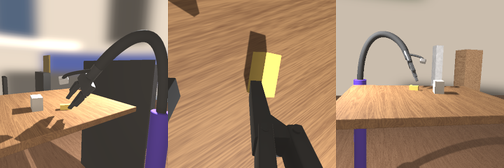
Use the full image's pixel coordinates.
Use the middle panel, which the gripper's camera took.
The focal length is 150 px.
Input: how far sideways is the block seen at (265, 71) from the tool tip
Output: right by 4.9 centimeters
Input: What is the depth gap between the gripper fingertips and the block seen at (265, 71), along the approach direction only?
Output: 6.4 centimeters
